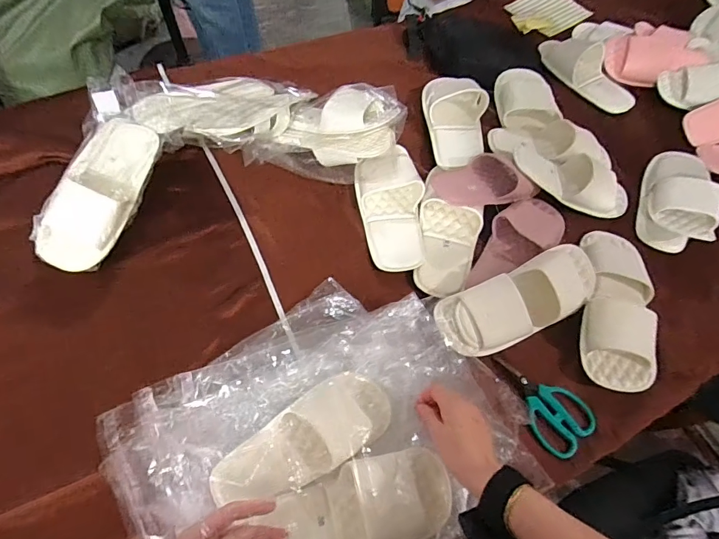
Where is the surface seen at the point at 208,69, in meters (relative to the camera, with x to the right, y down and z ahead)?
(-0.359, -0.477, 1.012)

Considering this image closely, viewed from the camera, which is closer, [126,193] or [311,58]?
[126,193]

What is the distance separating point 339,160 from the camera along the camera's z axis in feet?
2.46

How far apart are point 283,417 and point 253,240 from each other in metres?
0.29

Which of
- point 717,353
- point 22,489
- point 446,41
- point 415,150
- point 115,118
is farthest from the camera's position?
point 446,41

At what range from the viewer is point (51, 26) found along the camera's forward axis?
4.500ft

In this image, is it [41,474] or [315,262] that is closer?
[41,474]

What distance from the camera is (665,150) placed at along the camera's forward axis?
848mm

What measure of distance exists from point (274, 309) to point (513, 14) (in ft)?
3.21

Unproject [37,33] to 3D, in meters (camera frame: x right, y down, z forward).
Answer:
(-1.024, -0.751, 1.349)

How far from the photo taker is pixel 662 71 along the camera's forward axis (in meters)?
0.94

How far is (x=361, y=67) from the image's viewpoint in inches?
38.20

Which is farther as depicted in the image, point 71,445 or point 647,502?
point 647,502

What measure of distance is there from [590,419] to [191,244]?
63.7 centimetres

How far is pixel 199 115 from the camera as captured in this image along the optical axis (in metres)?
0.71

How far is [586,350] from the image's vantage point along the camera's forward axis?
0.61m

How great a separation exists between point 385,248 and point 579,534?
0.45 meters

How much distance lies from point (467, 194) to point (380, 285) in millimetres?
234

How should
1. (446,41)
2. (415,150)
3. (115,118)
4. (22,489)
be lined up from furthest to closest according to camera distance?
(446,41)
(415,150)
(115,118)
(22,489)

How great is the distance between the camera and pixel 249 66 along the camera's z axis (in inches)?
39.90

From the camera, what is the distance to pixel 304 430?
0.54 m

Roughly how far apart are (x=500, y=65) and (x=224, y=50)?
82.1 centimetres

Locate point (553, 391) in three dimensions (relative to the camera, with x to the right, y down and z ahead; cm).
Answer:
(26.8, 16.8, 58.4)
